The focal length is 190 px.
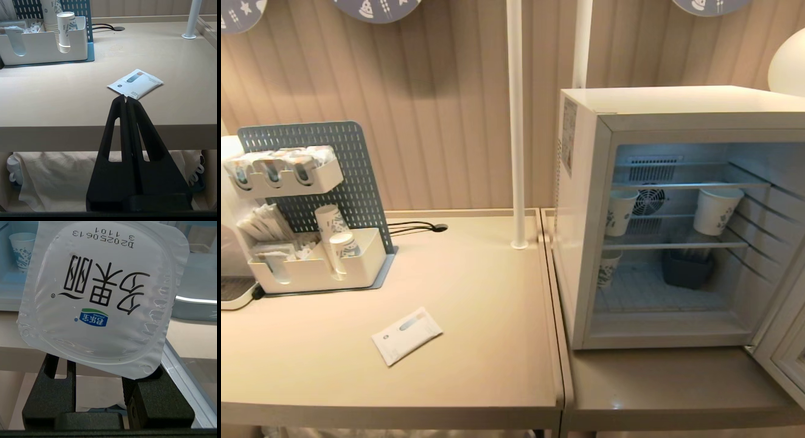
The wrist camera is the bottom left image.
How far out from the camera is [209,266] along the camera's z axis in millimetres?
836

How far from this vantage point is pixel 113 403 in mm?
766

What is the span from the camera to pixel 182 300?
533mm

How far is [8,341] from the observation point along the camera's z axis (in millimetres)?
409

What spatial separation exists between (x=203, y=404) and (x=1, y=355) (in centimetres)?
39.8

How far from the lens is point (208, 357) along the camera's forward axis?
471mm

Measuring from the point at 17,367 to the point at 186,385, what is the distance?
366 mm

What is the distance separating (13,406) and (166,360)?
719 mm

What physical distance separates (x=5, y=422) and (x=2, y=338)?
1.577ft

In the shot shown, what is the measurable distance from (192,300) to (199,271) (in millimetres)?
340

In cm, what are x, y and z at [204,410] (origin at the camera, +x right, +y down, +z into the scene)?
(12.6, 10.8, 28.0)

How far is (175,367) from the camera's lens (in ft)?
1.094

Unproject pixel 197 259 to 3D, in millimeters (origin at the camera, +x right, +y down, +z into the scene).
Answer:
(339, -273, 815)

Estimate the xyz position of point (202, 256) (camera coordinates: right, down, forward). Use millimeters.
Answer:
(357, -283, 812)

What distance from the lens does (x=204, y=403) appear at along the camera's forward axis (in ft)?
0.945

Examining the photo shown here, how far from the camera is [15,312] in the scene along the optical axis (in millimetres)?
481

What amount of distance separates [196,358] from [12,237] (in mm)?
540

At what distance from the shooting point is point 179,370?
0.330 metres
